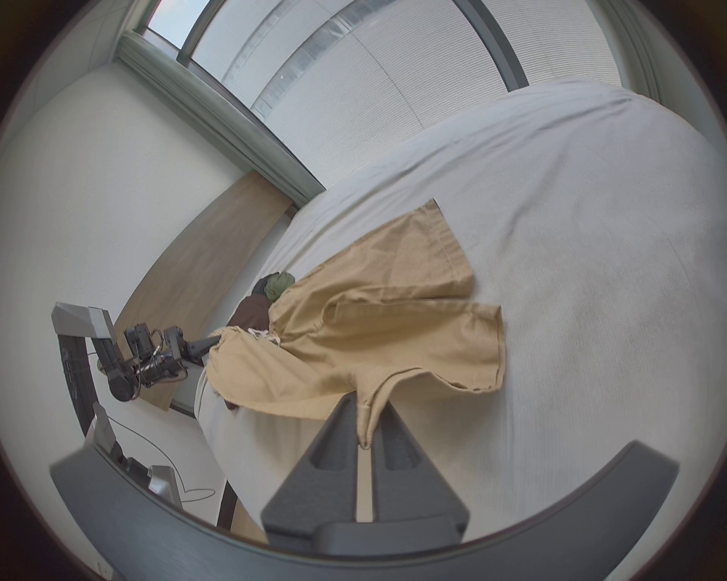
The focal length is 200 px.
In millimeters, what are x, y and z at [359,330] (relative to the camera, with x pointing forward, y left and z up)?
(261, 5, -53)

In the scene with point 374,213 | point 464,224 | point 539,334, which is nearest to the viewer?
point 539,334

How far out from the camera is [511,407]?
0.400 feet

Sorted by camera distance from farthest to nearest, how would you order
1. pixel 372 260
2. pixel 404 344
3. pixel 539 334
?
pixel 372 260 > pixel 404 344 > pixel 539 334

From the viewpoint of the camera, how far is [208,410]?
49.3 centimetres

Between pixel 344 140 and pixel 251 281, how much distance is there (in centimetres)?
104.0

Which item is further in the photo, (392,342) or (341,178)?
(341,178)

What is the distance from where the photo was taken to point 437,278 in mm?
251

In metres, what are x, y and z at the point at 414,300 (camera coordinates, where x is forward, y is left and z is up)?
(0.223, -0.060, -0.010)

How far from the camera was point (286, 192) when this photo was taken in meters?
1.303

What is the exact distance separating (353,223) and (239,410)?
1.876 ft

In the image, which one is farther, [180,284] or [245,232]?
[245,232]

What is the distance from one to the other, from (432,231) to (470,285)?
138mm

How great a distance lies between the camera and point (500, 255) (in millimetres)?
205

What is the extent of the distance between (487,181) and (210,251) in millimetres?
1206

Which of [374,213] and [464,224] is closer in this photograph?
[464,224]

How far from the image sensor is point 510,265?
0.189 meters

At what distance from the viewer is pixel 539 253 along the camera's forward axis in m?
0.170

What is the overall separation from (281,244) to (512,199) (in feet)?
3.526

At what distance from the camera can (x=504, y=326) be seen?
0.163m

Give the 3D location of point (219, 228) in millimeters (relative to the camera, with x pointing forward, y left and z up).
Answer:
(945, 823, 361)

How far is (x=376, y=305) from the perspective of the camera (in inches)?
9.25

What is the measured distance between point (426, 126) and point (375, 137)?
309 mm
